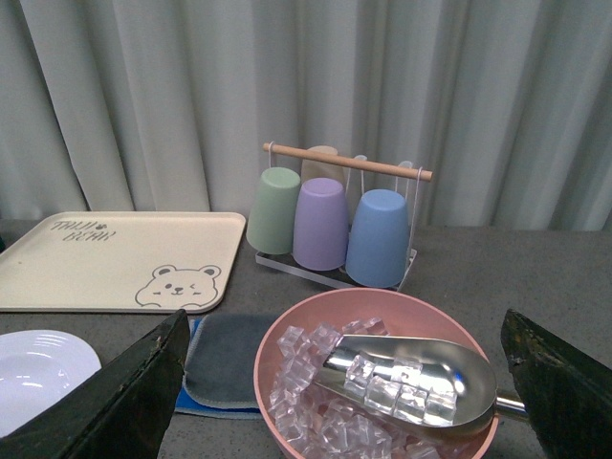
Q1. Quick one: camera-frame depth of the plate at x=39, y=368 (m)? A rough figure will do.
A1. Around 0.42m.

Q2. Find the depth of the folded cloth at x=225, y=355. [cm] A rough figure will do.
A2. Around 44cm.

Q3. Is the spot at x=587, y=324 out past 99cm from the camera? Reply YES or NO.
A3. NO.

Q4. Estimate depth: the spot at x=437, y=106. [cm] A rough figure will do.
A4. Around 63cm.

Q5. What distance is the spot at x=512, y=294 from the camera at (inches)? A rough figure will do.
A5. Around 22in.

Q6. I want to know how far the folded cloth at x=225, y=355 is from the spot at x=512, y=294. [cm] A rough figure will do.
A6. Around 41cm.

